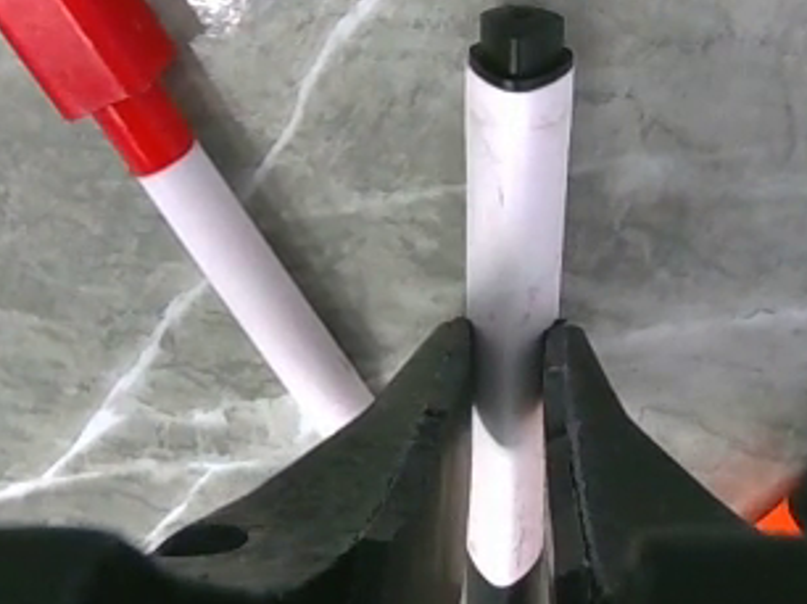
Side to side, the width of the short black cap located at column 520, row 54 is about 1.1cm.
The estimated depth of the short black cap located at column 520, row 54 from the camera is 11.8cm.
